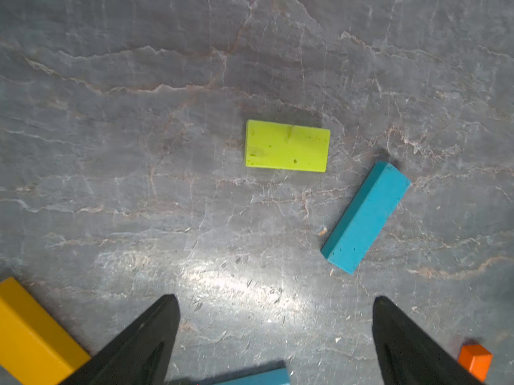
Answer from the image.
### What's the minimum gripper opening that fits around the teal block at (383, 190)? Use mm. Reply in plain English.
My estimate is 32 mm.

### From where this photo was taken, how far away is the yellow-orange block at (474, 356)? Use mm. Reply in plain English.
It's roughly 246 mm from the lens.

### So how long's the teal block at (383, 190)? Use mm. Reply in plain English.
It's about 88 mm long.

### The small yellow block at (280, 146) length? Use mm. Reply in plain English.
Estimated 60 mm.

### Can you measure the small yellow block at (280, 146) to the yellow-orange block at (474, 356)? Use mm. Reply in plain English.
323 mm

